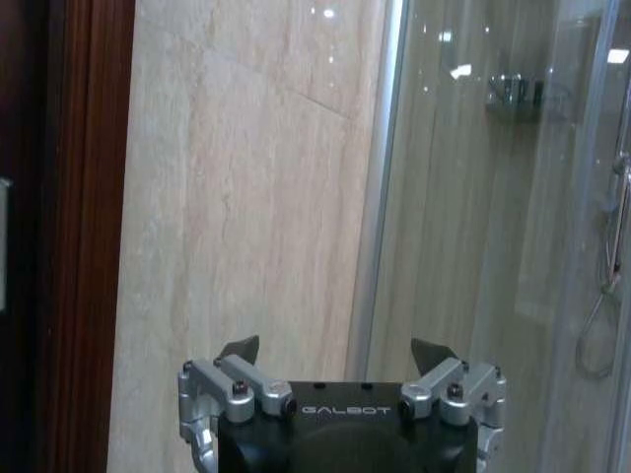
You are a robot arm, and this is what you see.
Question: Estimate the depth separation of point column 254, row 105 relative to point column 98, row 398. [inches] Round it.
Answer: Approximately 5 in.

Question: Find the distance between point column 189, row 266 and the camera. [inches] Round it.
Answer: Approximately 20 in.

Question: How far apart, point to point, are point column 118, row 318 and point column 232, row 263? [inches] Round it.
Answer: Approximately 7 in.

Question: the depth at point column 118, row 318? [inches] Round it.
Answer: Approximately 18 in.

Question: please estimate depth for point column 77, row 33
[inches] Round it.
Answer: Approximately 15 in.

Question: How far apart, point to point, are point column 77, row 33 and point column 443, row 109? [inches] Round it.
Answer: Approximately 25 in.

Question: Depth to point column 232, row 263, please. [inches] Round it.
Answer: Approximately 22 in.

Question: Estimate the distance from the camera to point column 443, row 109. [inches] Round it.
Answer: Approximately 27 in.

